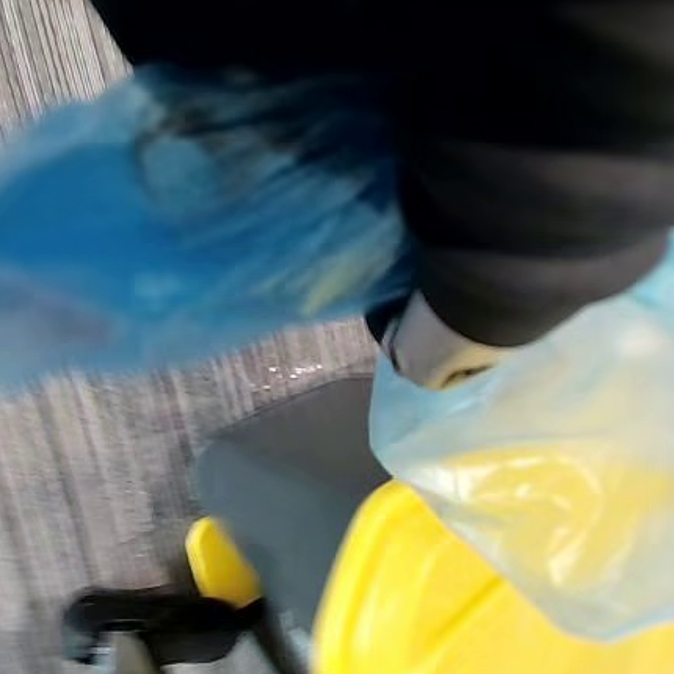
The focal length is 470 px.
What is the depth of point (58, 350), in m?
0.088
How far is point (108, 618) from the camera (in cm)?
46.5
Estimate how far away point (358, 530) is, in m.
0.194
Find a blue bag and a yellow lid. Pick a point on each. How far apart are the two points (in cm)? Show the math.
Blue bag: at (132, 257), depth ~ 8.1 cm
Yellow lid: at (463, 616), depth ~ 21.4 cm
Offset in the image plane ~ 16.6 cm
Depth offset = 21.4 - 8.1 = 13.3 cm
Straight-line distance = sqrt(offset in the image plane**2 + depth offset**2) = sqrt(16.6**2 + 13.3**2) = 21.3 cm
